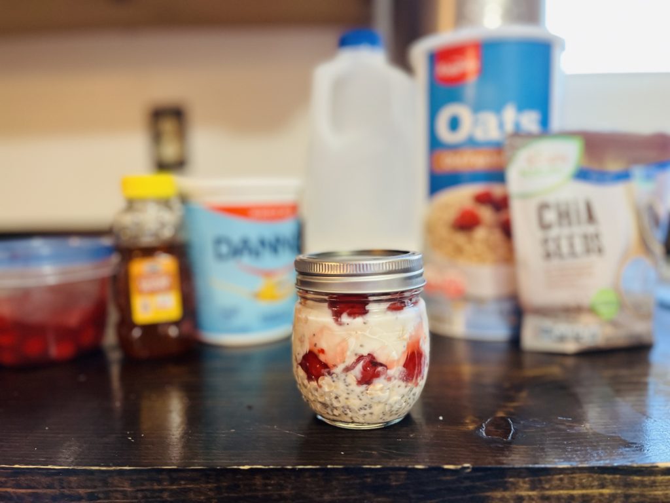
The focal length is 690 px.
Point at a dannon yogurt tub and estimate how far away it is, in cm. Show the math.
Location: (243, 257)
Edge pixels: (239, 179), (246, 343)
Apparent size = √((246 − 239)² + (343 − 179)²) = 164 px
Real size ≈ 13.1 cm
Depth = focal length × real size / apparent size = 690 × 13.1 / 164 = 55.1 cm
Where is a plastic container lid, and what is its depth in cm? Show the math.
Location: (240, 190)
Edge pixels: (179, 188), (299, 190)
Apparent size = √((299 − 179)² + (190 − 188)²) = 120 px
Real size ≈ 9.4 cm
Depth = focal length × real size / apparent size = 690 × 9.4 / 120 = 54.0 cm
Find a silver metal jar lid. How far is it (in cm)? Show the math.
Location: (360, 271)
Edge pixels: (298, 272), (422, 270)
Apparent size = √((422 − 298)² + (272 − 270)²) = 124 px
Real size ≈ 7.3 cm
Depth = focal length × real size / apparent size = 690 × 7.3 / 124 = 40.6 cm
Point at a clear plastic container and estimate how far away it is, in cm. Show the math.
Location: (362, 152)
Edge pixels: (360, 249), (362, 29)
Apparent size = √((362 − 360)² + (249 − 29)²) = 220 px
Real size ≈ 20.3 cm
Depth = focal length × real size / apparent size = 690 × 20.3 / 220 = 63.7 cm
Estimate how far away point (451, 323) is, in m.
0.57
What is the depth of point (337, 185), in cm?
63.6
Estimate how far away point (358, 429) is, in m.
0.41
